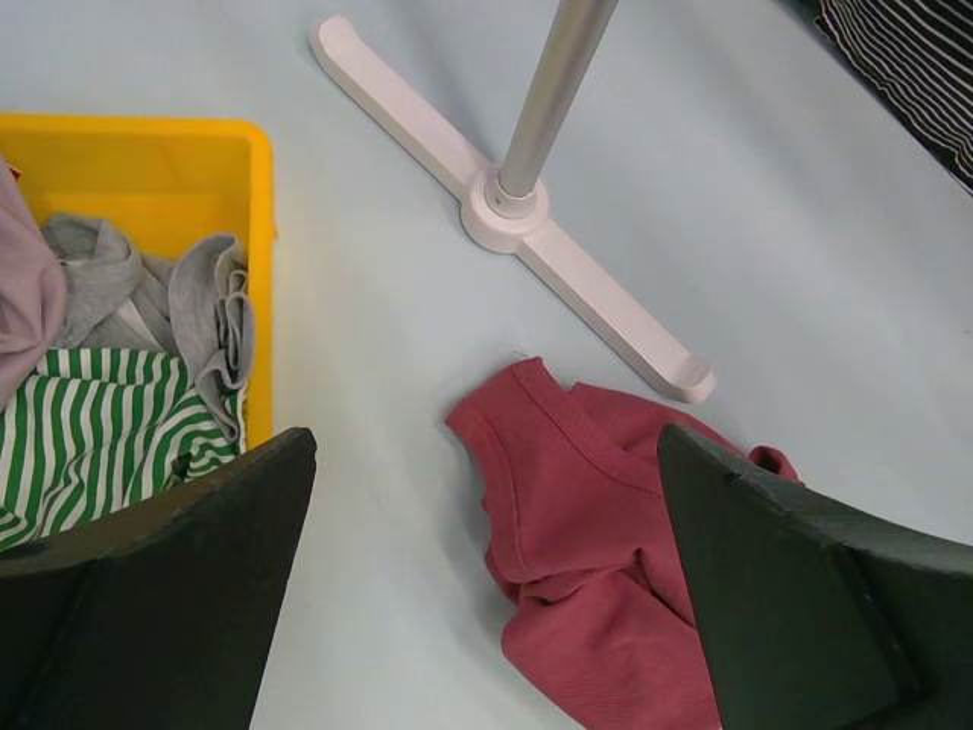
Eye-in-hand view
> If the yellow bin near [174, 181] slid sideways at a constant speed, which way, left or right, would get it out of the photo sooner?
Left
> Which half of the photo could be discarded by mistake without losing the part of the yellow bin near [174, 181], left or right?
Right
